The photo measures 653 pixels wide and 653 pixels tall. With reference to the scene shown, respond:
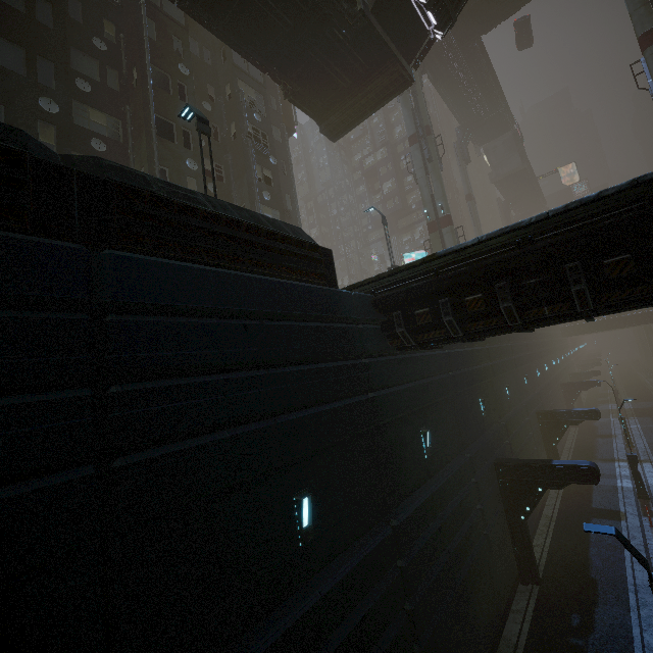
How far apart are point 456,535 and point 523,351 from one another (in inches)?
753

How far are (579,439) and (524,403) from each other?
1614 cm

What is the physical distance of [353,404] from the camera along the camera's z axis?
786 centimetres

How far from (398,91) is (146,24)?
14.0m

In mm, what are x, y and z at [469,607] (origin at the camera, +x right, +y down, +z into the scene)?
(4569, 8959, 10406)

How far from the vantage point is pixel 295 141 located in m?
67.6

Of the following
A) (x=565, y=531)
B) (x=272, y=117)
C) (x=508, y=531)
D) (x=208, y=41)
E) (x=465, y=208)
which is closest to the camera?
(x=508, y=531)

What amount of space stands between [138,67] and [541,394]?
34902 millimetres

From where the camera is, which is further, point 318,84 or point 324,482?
point 318,84

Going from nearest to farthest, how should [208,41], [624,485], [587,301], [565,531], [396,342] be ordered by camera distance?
[587,301] < [396,342] < [565,531] < [624,485] < [208,41]

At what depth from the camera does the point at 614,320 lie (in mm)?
47656

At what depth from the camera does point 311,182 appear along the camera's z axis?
66.1 metres

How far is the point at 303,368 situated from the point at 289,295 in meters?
1.60

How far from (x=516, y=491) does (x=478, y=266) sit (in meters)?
11.3

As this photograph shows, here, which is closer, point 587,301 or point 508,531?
point 587,301

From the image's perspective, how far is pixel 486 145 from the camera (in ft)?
170

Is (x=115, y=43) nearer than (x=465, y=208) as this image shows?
Yes

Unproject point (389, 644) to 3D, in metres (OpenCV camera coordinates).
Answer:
(1.34, 6.78, 6.97)

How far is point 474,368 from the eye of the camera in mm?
15414

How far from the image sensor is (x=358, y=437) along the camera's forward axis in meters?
8.07

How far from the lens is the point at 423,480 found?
1000 cm

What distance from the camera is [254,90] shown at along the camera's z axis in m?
23.4

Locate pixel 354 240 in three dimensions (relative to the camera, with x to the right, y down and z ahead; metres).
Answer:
(4.83, -14.85, 56.22)
